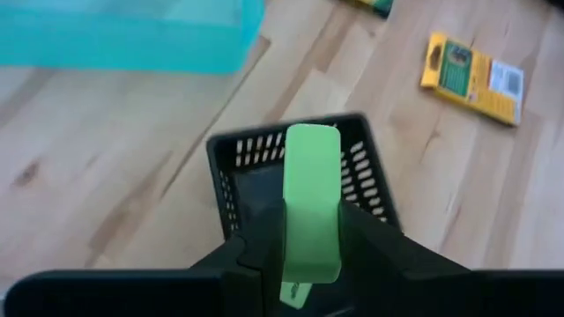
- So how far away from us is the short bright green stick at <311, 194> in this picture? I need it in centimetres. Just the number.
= 10.2
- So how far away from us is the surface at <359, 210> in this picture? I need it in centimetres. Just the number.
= 9.5
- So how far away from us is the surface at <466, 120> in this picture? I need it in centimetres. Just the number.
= 29.0
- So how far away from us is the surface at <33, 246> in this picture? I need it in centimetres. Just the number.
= 18.6
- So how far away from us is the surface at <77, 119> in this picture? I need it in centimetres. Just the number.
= 21.1
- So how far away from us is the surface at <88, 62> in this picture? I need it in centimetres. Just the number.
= 21.4
